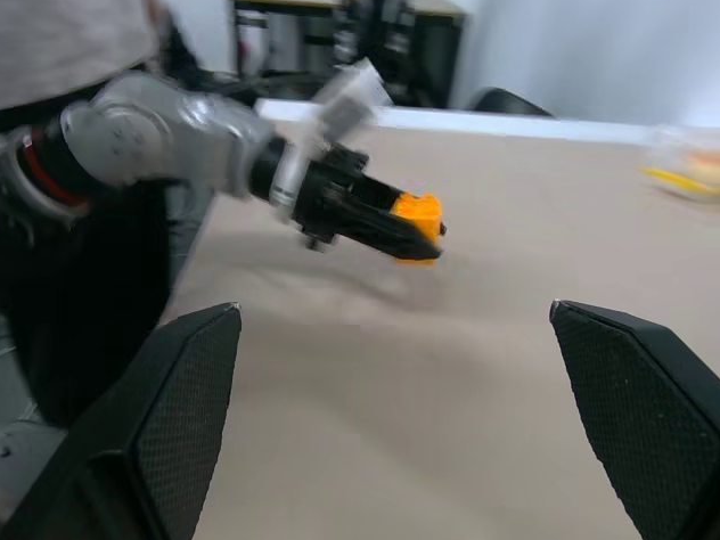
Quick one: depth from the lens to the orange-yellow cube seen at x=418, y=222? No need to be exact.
I'd say 31 cm.
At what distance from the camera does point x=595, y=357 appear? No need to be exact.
Its depth is about 8 cm.
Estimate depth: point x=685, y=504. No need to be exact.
Depth: 6 cm.
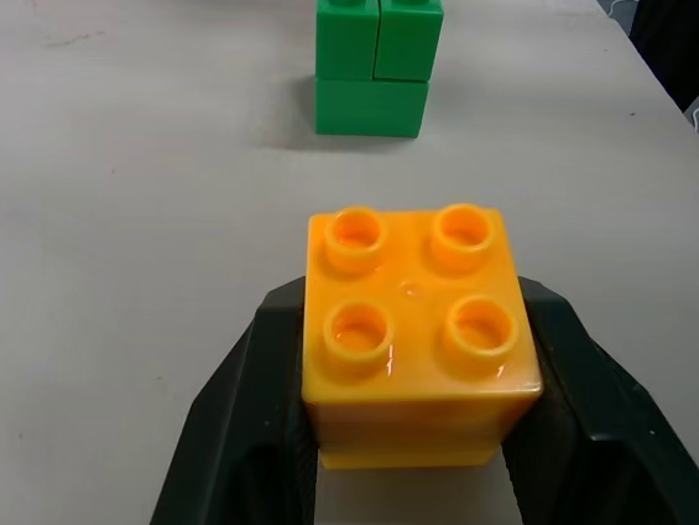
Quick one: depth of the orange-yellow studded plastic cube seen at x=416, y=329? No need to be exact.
I'd say 7 cm.
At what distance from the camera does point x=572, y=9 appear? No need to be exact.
Its depth is about 20 cm.
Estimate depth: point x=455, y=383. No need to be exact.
Depth: 7 cm.
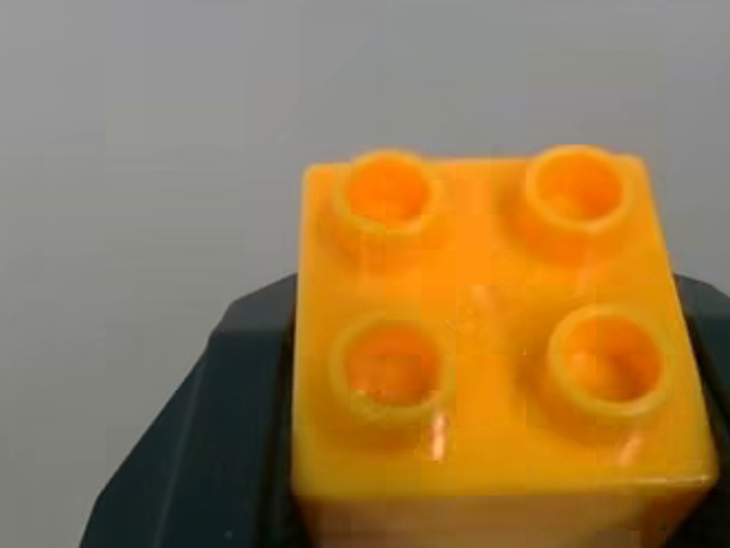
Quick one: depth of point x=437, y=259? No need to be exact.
I'd say 7 cm.
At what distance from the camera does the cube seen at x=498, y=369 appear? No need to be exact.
Its depth is about 7 cm.
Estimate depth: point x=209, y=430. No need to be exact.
Depth: 7 cm.
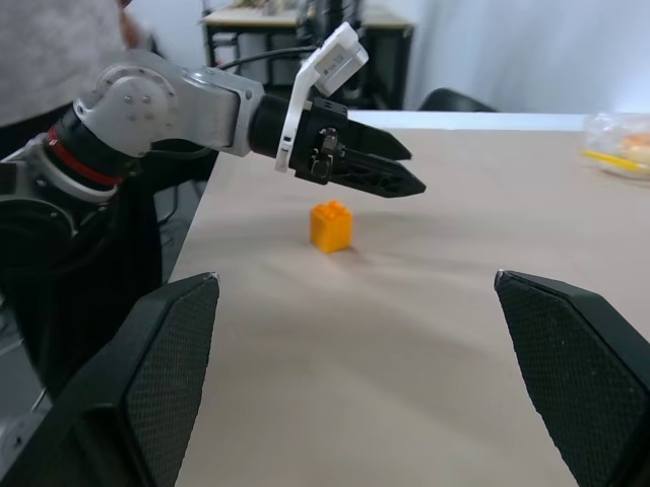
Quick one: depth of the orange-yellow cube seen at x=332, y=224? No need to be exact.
I'd say 36 cm.
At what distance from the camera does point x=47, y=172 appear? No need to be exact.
Its depth is about 28 cm.
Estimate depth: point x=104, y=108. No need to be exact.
Depth: 27 cm.
